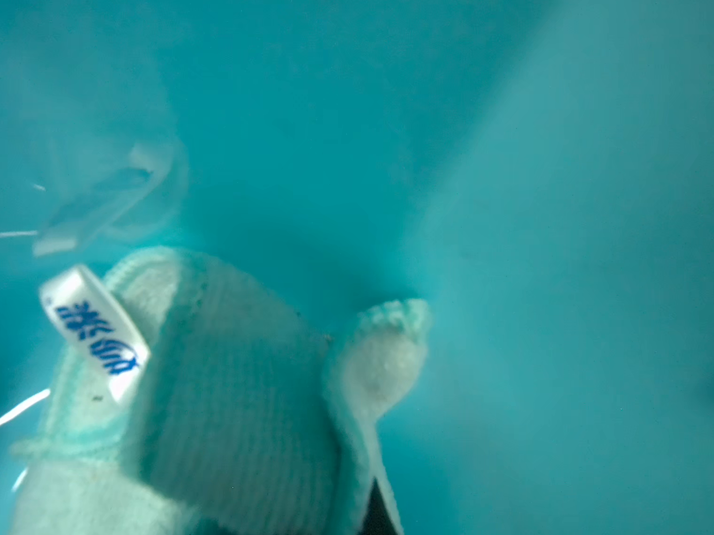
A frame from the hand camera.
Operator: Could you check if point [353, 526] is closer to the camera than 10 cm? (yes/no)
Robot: Yes
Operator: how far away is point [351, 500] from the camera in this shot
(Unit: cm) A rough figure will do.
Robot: 7
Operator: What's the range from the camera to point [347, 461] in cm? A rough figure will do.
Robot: 7
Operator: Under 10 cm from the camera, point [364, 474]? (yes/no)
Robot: Yes
